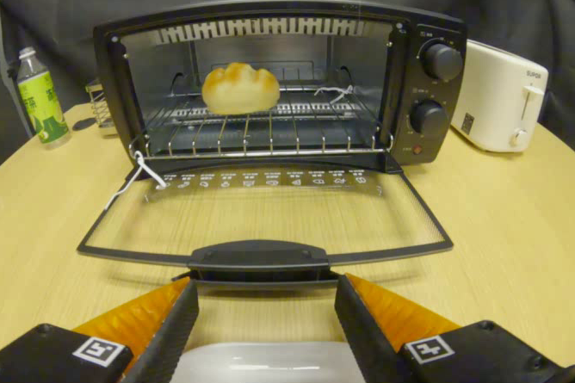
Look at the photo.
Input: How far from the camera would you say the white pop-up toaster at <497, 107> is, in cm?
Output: 25.6
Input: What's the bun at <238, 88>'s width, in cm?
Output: 6.7
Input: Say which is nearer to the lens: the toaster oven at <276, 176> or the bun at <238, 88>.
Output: bun
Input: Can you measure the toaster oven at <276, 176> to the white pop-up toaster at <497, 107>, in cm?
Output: 30.6
